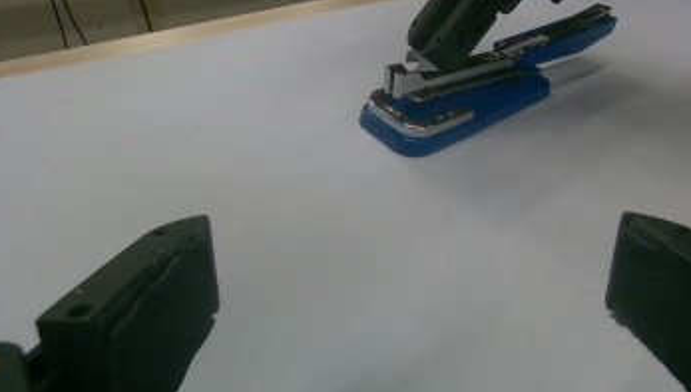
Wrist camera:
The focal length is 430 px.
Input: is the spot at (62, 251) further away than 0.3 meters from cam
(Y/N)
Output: N.
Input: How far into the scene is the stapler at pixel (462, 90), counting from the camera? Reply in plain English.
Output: The distance between the lens and the stapler at pixel (462, 90) is 0.258 meters.
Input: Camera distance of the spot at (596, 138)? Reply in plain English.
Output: The camera depth at the spot at (596, 138) is 0.257 meters.
